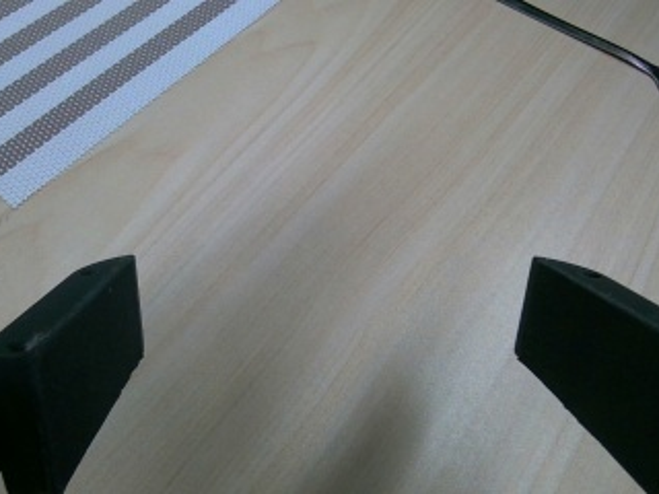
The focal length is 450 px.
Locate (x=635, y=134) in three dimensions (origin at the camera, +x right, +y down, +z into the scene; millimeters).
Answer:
(123, -45, 191)

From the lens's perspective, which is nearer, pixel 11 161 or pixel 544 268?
pixel 544 268

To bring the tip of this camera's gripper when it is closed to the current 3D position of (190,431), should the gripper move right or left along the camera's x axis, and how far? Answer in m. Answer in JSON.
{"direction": "left", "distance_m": 0.039}

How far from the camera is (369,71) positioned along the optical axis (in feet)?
0.62

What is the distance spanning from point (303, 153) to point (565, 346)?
111mm

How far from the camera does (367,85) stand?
0.19 m

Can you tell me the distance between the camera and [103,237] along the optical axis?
14.4cm

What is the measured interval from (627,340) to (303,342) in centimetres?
8.5

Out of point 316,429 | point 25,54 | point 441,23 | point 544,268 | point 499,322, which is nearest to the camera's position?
point 544,268

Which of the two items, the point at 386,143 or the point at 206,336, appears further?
the point at 386,143

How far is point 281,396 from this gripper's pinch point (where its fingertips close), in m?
0.04

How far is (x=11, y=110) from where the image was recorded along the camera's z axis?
0.530 ft

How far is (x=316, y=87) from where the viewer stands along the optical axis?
18.3cm

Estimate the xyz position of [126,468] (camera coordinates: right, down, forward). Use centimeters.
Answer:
(-5.5, 6.1, 11.7)

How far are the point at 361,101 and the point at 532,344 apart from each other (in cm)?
12.1

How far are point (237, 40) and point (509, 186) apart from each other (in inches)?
5.00

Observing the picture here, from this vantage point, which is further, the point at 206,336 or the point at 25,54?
the point at 25,54

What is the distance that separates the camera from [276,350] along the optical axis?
0.14 m

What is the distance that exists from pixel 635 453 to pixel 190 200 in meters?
0.14

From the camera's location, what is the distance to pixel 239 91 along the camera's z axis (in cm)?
17.8

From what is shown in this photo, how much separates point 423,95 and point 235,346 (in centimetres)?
12.6

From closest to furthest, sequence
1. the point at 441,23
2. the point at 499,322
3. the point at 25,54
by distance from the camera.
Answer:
the point at 499,322
the point at 25,54
the point at 441,23

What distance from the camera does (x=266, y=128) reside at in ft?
0.56

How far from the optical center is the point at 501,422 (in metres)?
0.14

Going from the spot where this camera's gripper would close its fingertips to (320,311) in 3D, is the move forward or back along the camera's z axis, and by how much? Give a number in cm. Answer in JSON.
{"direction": "forward", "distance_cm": 2.9}

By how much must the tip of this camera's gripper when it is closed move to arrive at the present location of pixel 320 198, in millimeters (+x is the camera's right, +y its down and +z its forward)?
(-3, -25, 47)

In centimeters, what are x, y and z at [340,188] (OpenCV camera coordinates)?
(0.4, -2.1, 16.4)
